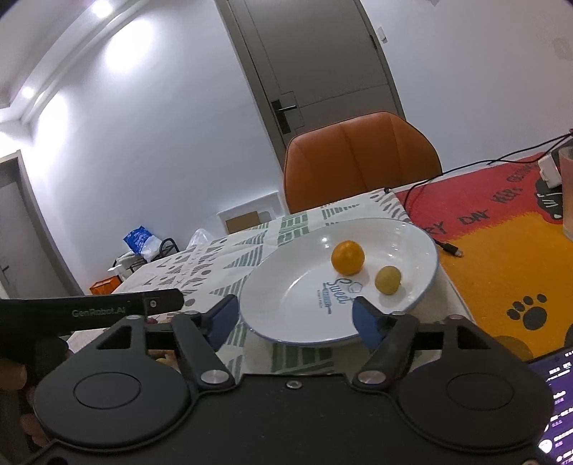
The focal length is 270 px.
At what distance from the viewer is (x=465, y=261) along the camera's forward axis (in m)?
0.255

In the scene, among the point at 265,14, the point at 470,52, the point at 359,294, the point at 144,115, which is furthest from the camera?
the point at 144,115

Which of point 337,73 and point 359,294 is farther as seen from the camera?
point 337,73

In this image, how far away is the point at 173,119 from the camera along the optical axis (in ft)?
5.357

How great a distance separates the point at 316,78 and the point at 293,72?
150 millimetres

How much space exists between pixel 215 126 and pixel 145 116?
23.24 inches

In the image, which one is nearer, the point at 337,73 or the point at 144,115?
the point at 337,73

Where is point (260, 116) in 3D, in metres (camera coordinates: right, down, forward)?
(-0.222, -0.779, 1.611)

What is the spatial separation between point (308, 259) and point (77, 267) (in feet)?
9.821

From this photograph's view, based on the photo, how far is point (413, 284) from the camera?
0.225 meters

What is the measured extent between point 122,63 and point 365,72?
1835mm

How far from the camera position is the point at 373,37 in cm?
132.8

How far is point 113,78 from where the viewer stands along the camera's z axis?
4.868 feet

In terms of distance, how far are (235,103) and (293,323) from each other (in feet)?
5.520

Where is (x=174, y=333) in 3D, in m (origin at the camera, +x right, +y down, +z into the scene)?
(-0.040, 0.032, 0.078)

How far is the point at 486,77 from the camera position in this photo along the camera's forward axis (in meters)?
0.598

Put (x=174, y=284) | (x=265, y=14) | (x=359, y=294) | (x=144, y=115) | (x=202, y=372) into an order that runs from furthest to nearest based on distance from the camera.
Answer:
(x=144, y=115), (x=265, y=14), (x=174, y=284), (x=359, y=294), (x=202, y=372)

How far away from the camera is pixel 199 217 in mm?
1914

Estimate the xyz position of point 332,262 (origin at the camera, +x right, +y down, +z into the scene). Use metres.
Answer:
(0.043, 0.030, 0.298)

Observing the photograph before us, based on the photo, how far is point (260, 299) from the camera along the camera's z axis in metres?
0.284

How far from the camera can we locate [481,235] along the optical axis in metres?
0.280

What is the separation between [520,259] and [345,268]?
0.672 ft

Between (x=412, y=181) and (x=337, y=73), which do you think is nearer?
(x=412, y=181)
